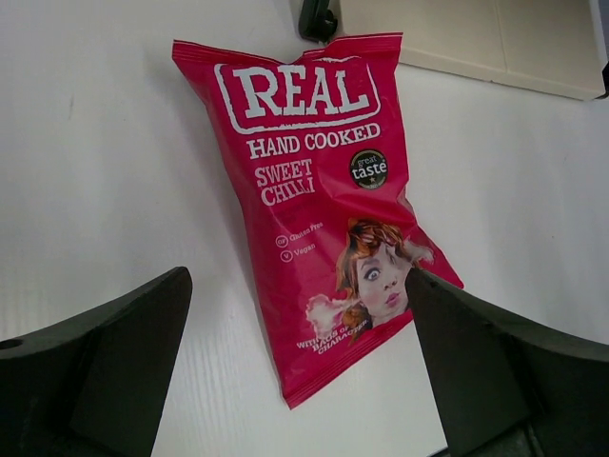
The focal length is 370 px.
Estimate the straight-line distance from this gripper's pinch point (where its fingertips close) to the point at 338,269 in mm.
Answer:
114

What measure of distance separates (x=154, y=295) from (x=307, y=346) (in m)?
0.17

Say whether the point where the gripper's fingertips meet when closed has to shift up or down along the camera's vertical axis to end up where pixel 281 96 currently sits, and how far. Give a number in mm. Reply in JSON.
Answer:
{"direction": "up", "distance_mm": 108}

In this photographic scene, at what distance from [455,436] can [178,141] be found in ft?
0.81

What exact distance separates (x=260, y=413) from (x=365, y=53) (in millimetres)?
291

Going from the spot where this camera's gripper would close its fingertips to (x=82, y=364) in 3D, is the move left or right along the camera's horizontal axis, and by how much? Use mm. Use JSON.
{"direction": "left", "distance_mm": 45}

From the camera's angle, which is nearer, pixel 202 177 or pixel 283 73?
pixel 283 73

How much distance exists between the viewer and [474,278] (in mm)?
400

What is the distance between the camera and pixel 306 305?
0.842 ft

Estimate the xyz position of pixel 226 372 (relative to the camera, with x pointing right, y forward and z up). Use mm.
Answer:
(-57, 267, -102)

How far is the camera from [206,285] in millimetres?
267

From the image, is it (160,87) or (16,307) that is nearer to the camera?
(16,307)

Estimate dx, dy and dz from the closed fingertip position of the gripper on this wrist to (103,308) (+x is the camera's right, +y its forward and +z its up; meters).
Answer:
(-0.053, -0.050, -0.002)

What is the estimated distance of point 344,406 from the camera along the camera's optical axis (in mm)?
309

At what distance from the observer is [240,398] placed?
0.27m

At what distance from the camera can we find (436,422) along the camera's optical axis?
354 millimetres

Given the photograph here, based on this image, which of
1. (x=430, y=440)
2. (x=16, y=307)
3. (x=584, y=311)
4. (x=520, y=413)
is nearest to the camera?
(x=520, y=413)

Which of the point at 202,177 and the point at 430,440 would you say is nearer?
the point at 202,177

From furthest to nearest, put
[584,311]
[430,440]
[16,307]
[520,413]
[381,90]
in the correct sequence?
[584,311] → [430,440] → [381,90] → [16,307] → [520,413]

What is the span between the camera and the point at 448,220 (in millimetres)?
390

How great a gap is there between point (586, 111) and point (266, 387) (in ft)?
2.00

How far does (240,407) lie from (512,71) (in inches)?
18.12

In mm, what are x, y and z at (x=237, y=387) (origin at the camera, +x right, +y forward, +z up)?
(-50, 269, -114)

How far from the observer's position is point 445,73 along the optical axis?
1.354 ft

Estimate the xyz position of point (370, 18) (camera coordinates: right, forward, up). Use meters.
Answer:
(0.059, 0.336, 0.195)

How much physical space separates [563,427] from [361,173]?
9.33 inches

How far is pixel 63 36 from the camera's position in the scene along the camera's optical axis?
0.24m
